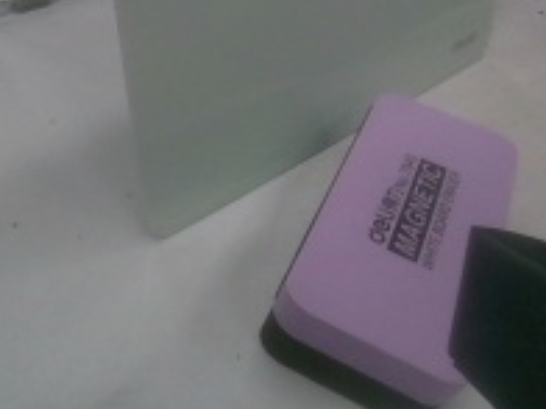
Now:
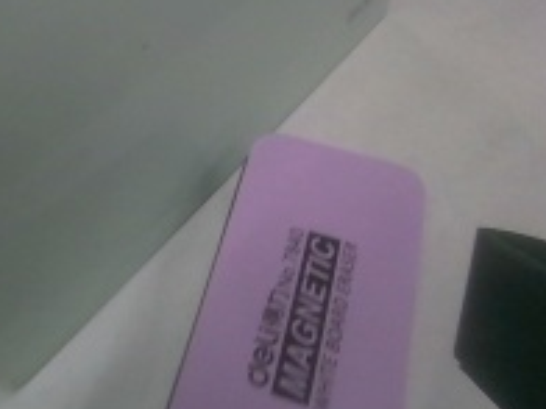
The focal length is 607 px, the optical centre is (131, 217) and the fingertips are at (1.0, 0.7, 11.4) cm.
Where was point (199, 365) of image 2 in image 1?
[329, 221]
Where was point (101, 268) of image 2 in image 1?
[239, 166]
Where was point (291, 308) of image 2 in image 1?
[405, 201]
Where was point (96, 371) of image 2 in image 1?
[224, 242]
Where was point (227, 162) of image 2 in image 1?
[343, 125]
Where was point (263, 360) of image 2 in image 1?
[381, 227]
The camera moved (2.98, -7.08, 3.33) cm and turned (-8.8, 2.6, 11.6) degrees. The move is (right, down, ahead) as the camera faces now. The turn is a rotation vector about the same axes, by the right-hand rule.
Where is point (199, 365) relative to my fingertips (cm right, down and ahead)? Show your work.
In image 1: (329, 221)
Lens distortion: small
Corrected for the turn = (329, 221) rotated by (8.8, -2.6, -11.6) degrees = (289, 91)
Parallax in y = 91 - 365 = -274 px
Pixels from centre = 91 - 217 = -126 px
Depth = (focal length * move down - pixels from centre * move ahead) / parallax = (607 * (-7.08) - (-126) * 3.33) / (-274) = (-4297.56 - (-419.58)) / (-274) = -3877.98 / (-274) = 14.2 cm
Right of the camera = (x - centre x) * depth / focal length = (199 - 131) * 14.2 / 607 = 1.6 cm
Down from the camera = (y - centre y) * depth / focal length = (365 - 217) * 14.2 / 607 = 3.5 cm
From the fingertips = (right, down, depth) - fingertips = (1.6, 3.5, 14.2) - (1.0, 0.7, 11.4) = (0.6, 2.8, 2.8) cm
Between the fingers? no
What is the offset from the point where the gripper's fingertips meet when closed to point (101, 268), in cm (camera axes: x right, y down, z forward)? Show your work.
In image 1: (239, 166)
Lens distortion: small
Corrected for the turn = (239, 166) rotated by (8.8, -2.6, -11.6) degrees = (191, 53)
Parallax in y = 53 - 268 = -215 px
Pixels from centre = 53 - 217 = -164 px
Depth = (focal length * move down - pixels from centre * move ahead) / parallax = (607 * (-7.08) - (-164) * 3.33) / (-215) = (-4297.56 - (-546.12)) / (-215) = -3751.44 / (-215) = 17.4 cm
Right of the camera = (x - centre x) * depth / focal length = (101 - 131) * 17.4 / 607 = -0.9 cm
Down from the camera = (y - centre y) * depth / focal length = (268 - 217) * 17.4 / 607 = 1.5 cm
From the fingertips = (right, down, depth) - fingertips = (-0.9, 1.5, 17.4) - (1.0, 0.7, 11.4) = (-1.9, 0.8, 6.0) cm
Between the fingers? no
